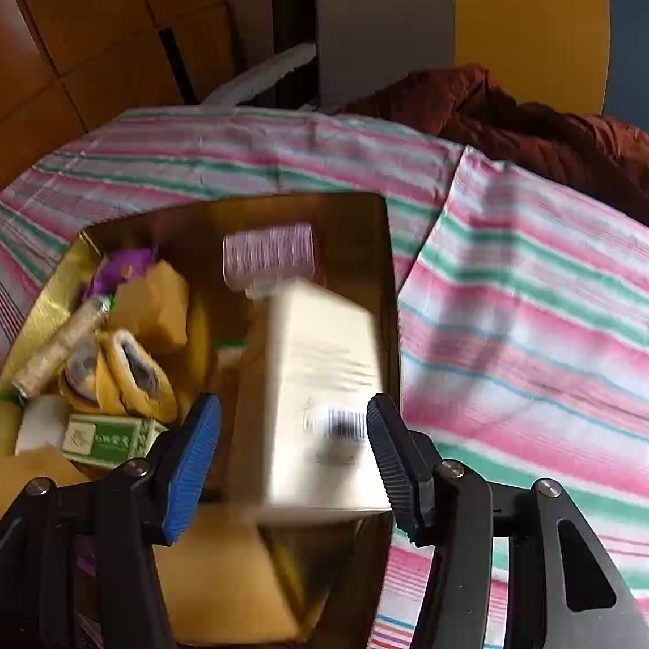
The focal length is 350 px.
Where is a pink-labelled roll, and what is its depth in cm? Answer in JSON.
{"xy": [270, 251], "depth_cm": 22.9}
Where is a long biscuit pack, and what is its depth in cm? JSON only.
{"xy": [64, 346], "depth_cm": 20.5}
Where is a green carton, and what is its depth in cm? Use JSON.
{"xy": [107, 437], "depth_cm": 16.7}
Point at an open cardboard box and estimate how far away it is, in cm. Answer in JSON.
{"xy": [351, 230], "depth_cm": 24.5}
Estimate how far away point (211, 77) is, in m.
1.058
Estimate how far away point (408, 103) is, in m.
0.411
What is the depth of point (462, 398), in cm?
17.8
